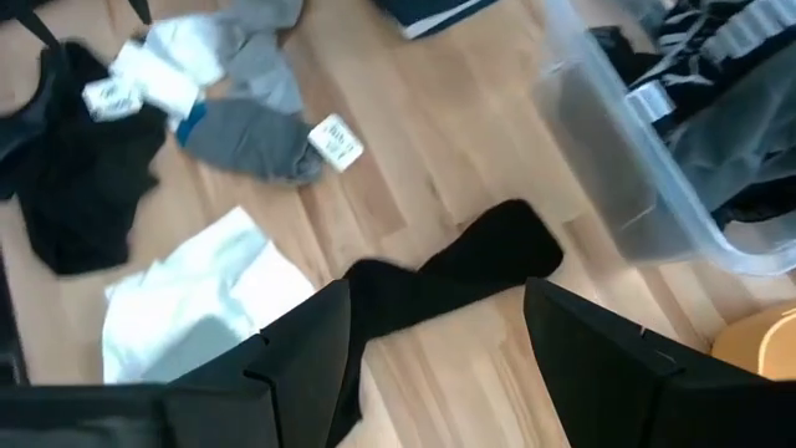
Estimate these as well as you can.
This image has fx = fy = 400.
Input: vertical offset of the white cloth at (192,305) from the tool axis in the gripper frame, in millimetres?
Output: down by 144 millimetres
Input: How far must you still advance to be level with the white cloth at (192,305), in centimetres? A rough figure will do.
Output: 22 centimetres
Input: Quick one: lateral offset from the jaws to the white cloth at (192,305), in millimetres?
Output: left by 208 millimetres
